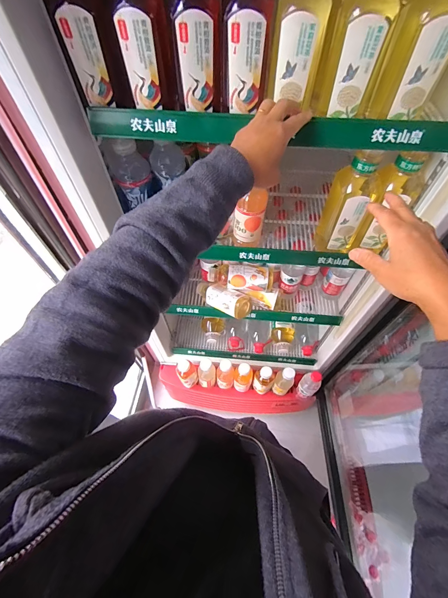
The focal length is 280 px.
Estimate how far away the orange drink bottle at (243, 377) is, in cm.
100.3
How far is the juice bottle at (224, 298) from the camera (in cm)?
82.2
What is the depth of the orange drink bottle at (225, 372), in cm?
101.2
